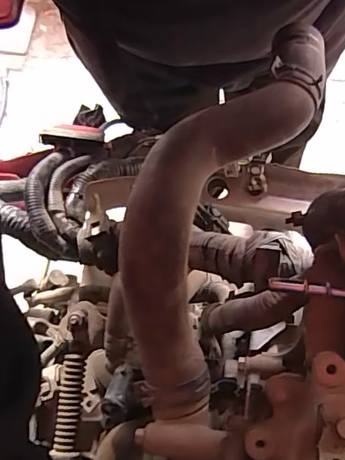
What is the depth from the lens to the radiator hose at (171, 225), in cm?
32.5
